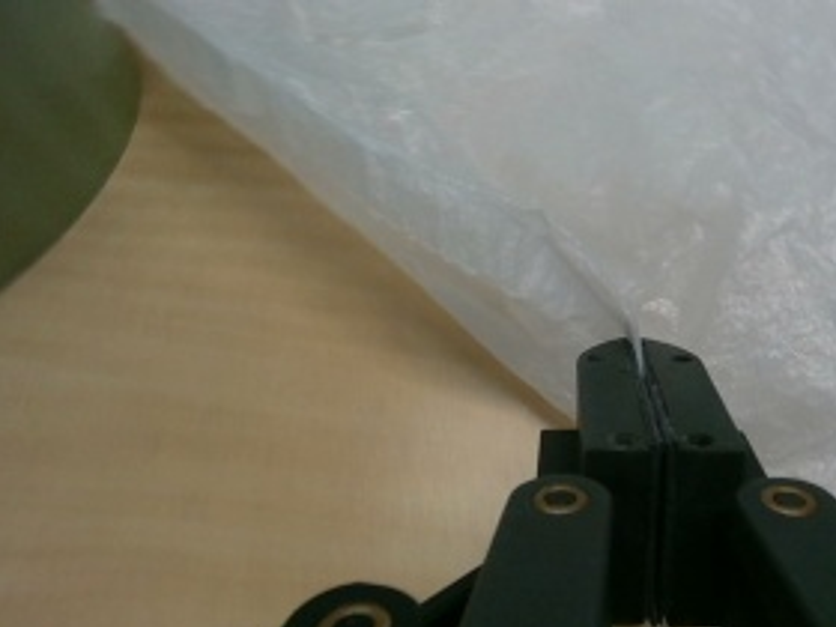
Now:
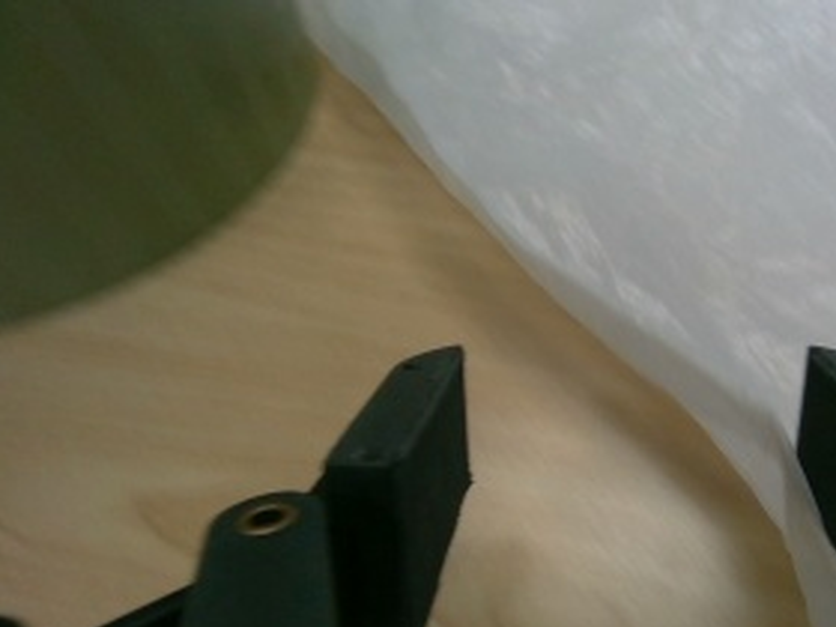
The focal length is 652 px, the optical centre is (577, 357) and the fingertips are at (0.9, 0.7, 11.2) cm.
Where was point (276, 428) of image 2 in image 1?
[72, 517]
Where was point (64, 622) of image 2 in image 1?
out of view
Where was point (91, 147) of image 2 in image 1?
out of view
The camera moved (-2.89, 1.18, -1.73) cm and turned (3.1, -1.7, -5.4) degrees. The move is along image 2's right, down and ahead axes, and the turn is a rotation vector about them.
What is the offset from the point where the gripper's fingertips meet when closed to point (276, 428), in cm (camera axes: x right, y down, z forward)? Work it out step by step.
In image 1: (72, 517)
Lens distortion: small
With the camera's turn undone = (72, 517) rotated by (-3.1, 1.7, 5.4) degrees = (82, 504)
Shift in x = 82 - 276 = -194 px
Pixels from centre = 82 - 577 = -495 px
Depth = (focal length * move right - pixels from centre * move ahead) / shift = (652 * (-2.89) - (-495) * (-1.73)) / (-194) = (-1884.28 - 856.35) / (-194) = -2740.63 / (-194) = 14.1 cm
Right of the camera = (x - centre x) * depth / focal length = (276 - 577) * 14.1 / 652 = -6.5 cm
Down from the camera = (y - centre y) * depth / focal length = (428 - 357) * 14.1 / 652 = 1.5 cm
From the fingertips = (right, down, depth) - fingertips = (-6.5, 1.5, 14.1) - (0.9, 0.7, 11.2) = (-7.4, 0.8, 2.9) cm
If I closed now, would that point be between the fingertips? no
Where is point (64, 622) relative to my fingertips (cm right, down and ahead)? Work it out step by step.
In image 1: out of view, so can't triangulate
Depth: about 11.7 cm
Right of the camera = (x - centre x) * depth / focal length = (64 - 577) * 11.7 / 652 = -9.2 cm
Down from the camera = (y - centre y) * depth / focal length = (622 - 357) * 11.7 / 652 = 4.8 cm
From the fingertips = (right, down, depth) - fingertips = (-9.2, 4.8, 11.7) - (0.9, 0.7, 11.2) = (-10.1, 4.1, 0.5) cm
If I closed now, would that point be between the fingertips? no
